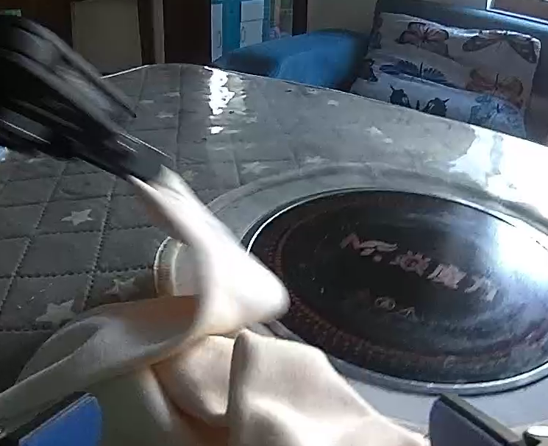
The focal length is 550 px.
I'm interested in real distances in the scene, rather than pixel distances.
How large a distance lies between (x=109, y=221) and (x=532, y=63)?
1711 mm

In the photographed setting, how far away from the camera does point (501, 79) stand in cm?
171.0

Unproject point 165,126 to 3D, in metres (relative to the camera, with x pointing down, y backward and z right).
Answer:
(-0.106, -0.586, -0.118)

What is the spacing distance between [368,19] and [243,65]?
80.6 cm

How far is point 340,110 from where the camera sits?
66.0 cm

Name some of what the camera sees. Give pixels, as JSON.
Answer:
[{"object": "cream soft-knit garment", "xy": [265, 405]}]

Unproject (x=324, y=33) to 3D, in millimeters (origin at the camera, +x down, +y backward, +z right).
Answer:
(-708, -1950, 187)

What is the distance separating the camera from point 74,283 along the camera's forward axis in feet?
1.065

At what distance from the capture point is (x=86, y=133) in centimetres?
23.2

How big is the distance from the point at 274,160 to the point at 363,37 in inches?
65.38

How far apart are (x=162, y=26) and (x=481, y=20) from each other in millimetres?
1686

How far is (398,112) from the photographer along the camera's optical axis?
0.666m

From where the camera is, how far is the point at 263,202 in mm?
434

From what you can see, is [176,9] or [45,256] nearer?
[45,256]

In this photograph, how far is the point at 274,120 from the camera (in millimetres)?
616

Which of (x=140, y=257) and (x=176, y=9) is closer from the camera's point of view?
(x=140, y=257)

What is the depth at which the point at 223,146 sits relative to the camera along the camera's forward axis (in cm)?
53.6

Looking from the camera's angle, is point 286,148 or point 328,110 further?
point 328,110
